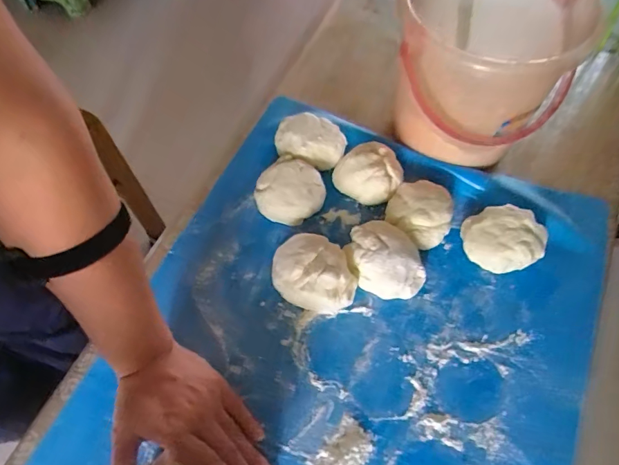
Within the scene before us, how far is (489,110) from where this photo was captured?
47.1cm

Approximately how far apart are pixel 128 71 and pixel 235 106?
0.57 meters

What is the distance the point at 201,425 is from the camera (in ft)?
1.30

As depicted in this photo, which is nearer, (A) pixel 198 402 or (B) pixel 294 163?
(A) pixel 198 402

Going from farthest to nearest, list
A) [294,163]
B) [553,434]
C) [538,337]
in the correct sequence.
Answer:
[294,163] > [538,337] > [553,434]

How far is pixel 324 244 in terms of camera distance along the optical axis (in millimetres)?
482

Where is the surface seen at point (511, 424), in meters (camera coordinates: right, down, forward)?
(0.207, 0.197, 0.418)

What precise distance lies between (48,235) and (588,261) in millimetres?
559

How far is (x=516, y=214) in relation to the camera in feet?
1.60

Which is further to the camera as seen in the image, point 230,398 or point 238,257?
point 238,257

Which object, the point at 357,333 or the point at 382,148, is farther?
the point at 382,148

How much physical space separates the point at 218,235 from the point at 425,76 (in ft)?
1.01

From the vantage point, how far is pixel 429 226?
0.50 m

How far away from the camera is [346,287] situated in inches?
18.30

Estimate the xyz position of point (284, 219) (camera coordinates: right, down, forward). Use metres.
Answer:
(-0.031, -0.016, 0.527)

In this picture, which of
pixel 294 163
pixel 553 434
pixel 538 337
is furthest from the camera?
pixel 294 163

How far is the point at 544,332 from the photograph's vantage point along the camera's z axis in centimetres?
46.4

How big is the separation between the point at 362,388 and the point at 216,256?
9.29 inches

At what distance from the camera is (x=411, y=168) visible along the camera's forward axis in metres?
0.56

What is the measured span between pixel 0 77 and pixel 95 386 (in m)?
0.34

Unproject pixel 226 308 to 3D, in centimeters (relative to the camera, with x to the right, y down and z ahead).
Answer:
(-9.7, 8.9, 49.0)

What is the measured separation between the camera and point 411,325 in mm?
472

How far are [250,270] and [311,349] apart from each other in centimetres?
12.4
